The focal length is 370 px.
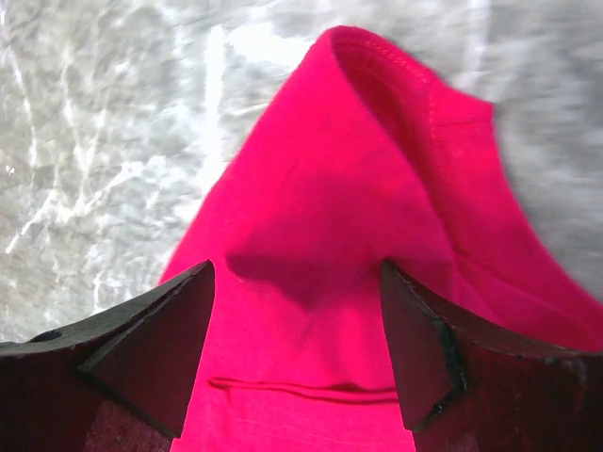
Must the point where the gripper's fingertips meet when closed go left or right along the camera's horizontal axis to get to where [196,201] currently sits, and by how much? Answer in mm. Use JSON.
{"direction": "left", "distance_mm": 49}

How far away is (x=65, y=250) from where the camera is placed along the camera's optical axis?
0.755ft

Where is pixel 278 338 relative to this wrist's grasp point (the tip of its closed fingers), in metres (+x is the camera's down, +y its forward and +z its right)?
(0.036, 0.027, -0.009)

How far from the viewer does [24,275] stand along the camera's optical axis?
257 millimetres

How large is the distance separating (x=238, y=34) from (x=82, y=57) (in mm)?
88

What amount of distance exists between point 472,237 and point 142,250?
0.167m

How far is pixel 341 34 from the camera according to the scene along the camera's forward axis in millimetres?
129

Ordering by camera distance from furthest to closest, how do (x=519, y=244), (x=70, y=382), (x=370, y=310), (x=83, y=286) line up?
(x=83, y=286) → (x=370, y=310) → (x=519, y=244) → (x=70, y=382)

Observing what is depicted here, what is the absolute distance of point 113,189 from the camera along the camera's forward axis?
19.7cm

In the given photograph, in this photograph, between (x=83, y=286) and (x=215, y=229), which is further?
(x=83, y=286)

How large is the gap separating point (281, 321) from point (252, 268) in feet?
0.094

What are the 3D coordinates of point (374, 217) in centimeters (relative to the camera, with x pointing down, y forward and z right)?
(-0.3, 14.1, 2.5)

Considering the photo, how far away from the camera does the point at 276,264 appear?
0.162 metres

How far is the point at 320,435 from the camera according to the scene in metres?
0.187

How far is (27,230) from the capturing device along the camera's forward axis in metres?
0.238

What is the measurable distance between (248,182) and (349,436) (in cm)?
13.2

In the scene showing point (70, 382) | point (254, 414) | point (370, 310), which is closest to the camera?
point (70, 382)

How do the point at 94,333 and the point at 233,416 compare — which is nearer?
the point at 94,333

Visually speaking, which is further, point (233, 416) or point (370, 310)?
point (233, 416)

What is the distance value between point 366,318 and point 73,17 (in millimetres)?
193

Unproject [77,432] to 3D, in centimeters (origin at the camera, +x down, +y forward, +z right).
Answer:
(3.8, 6.6, -4.2)

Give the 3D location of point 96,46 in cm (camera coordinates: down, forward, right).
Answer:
(-8.3, 17.1, -9.9)

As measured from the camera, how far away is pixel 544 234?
12.7 centimetres

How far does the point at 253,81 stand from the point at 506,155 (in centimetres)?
9.8

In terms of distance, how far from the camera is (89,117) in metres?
0.187

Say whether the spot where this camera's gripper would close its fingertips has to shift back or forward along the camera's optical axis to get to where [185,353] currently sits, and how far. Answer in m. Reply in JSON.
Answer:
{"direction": "back", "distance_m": 0.036}

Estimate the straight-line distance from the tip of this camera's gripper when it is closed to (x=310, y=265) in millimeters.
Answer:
10
